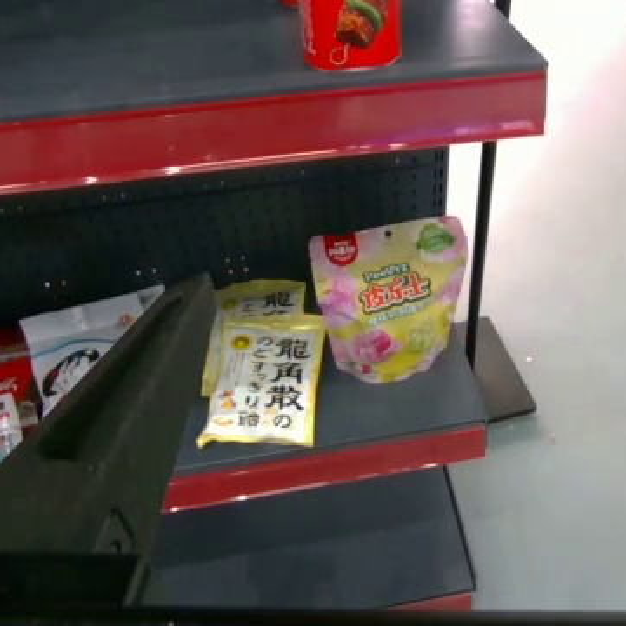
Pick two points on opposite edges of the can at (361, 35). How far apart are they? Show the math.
Physical size: about 6.0 cm
Endpoints: (303, 35), (400, 35)
Apparent size = 400 - 303 = 97 px
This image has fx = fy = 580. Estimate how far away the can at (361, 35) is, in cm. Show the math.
Distance = focal length * physical size / apparent size = 580 * 6.0 / 97 = 35.9 cm
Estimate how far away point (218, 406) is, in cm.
66.4
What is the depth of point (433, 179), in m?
0.779
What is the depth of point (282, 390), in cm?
68.0
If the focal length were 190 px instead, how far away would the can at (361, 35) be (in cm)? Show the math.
Distance = focal length * physical size / apparent size = 190 * 6.0 / 97 = 11.8 cm
